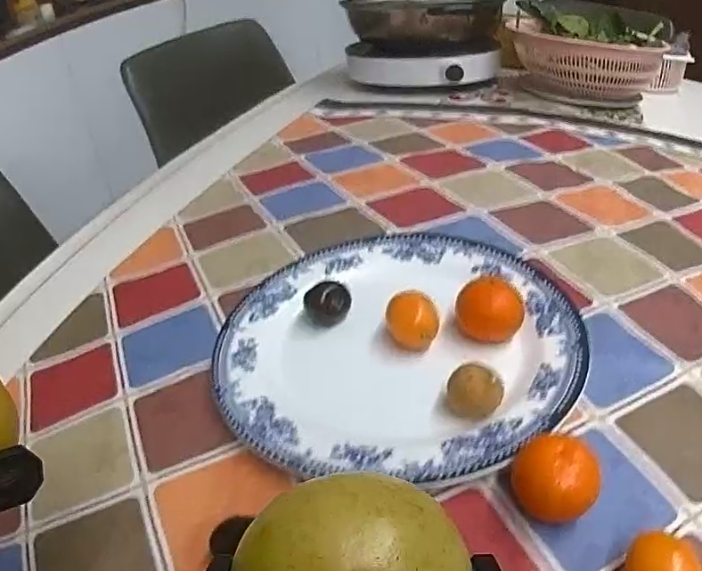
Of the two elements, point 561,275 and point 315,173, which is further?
point 315,173

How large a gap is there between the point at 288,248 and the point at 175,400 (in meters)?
0.171

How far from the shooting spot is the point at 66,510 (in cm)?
24.8

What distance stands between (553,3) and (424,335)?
4.214 feet

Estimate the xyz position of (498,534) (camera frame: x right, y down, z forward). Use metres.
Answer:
(0.065, 0.105, 0.214)

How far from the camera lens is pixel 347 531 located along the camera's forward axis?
0.294 feet

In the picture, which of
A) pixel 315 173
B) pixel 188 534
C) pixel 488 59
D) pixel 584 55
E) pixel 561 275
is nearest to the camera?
pixel 188 534

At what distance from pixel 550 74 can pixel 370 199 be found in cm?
40.5

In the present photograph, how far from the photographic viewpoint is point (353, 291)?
368 millimetres

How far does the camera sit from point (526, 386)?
27.6 centimetres

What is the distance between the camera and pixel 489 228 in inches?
16.95

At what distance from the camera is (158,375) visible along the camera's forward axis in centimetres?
33.0

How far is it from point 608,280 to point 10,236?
2.754 feet

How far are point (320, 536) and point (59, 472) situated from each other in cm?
25.2

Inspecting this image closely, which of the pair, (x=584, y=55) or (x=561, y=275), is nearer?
(x=561, y=275)

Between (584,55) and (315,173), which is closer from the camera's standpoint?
(315,173)

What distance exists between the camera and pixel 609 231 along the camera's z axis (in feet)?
1.368

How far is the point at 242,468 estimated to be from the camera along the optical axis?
0.856ft

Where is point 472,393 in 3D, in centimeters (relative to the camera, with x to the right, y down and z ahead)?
(5.8, 5.0, 25.2)

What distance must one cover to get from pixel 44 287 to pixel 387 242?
12.52 inches

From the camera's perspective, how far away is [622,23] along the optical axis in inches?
29.09

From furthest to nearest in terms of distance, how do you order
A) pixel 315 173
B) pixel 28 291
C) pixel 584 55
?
pixel 584 55 > pixel 315 173 > pixel 28 291

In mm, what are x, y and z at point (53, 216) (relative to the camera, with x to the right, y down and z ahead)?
(-615, -177, 1036)
